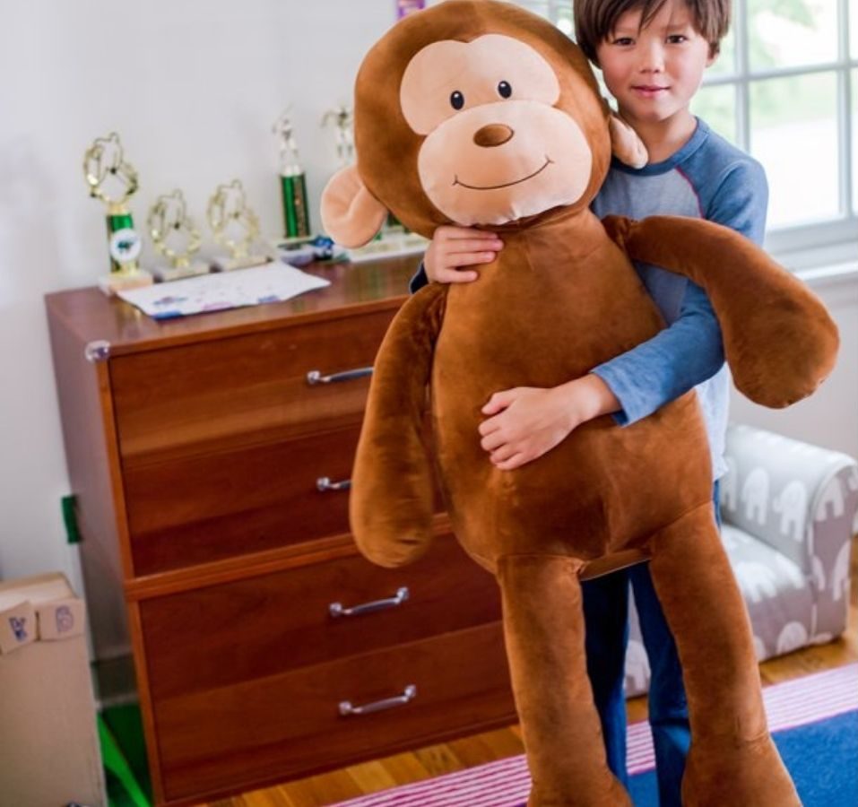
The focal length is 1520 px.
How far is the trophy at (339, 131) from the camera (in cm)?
271.7
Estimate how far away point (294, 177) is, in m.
2.67
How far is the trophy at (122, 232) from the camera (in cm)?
255.3
